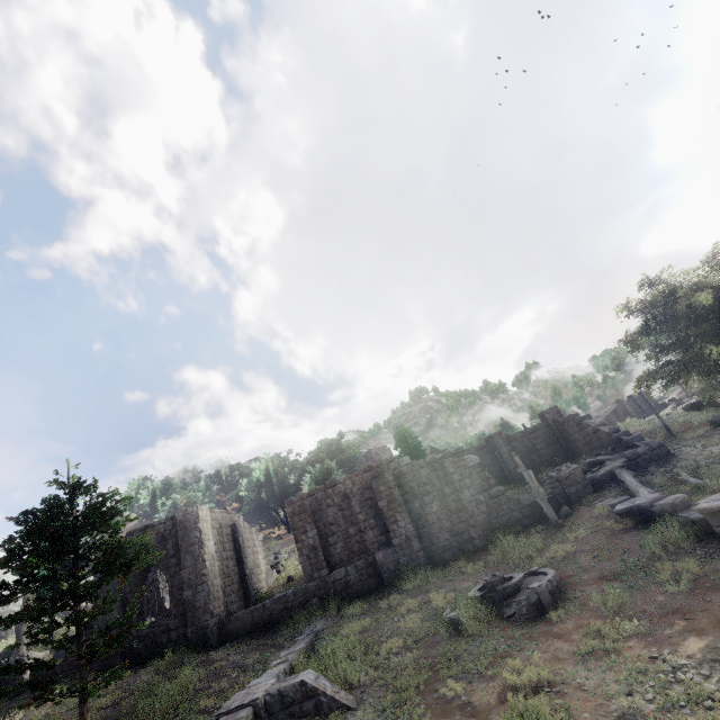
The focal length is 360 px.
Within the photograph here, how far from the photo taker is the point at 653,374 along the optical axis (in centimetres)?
1869

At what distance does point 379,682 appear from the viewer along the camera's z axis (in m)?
9.78

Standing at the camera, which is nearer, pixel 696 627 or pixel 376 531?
pixel 696 627

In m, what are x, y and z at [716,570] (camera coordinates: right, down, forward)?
(9.30, 5.51, 9.40)

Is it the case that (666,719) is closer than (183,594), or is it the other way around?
(666,719)

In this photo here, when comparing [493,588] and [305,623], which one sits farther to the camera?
[305,623]

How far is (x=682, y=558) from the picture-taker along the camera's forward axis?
10406 millimetres

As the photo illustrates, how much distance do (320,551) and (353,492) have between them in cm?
351

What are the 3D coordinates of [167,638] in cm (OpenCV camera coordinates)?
(-973, 1404, 1816)

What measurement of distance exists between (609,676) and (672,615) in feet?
8.53

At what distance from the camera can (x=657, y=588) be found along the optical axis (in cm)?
974

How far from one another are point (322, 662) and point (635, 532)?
465 inches

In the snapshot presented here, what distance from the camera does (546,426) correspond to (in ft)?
95.5

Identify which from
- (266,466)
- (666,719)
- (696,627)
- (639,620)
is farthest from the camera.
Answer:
(266,466)

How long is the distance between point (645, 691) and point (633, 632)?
1.94 metres

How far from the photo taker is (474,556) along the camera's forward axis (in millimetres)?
17891

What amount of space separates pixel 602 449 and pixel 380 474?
1484 centimetres

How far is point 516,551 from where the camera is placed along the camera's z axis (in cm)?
1535

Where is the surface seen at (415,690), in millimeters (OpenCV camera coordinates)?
(1409, 8355, 9109)

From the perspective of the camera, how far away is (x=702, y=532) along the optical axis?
1091cm

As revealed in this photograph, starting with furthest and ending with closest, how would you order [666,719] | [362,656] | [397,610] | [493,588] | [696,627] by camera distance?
[397,610] > [493,588] > [362,656] > [696,627] > [666,719]

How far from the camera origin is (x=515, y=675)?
808 cm

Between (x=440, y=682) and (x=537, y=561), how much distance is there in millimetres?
7007
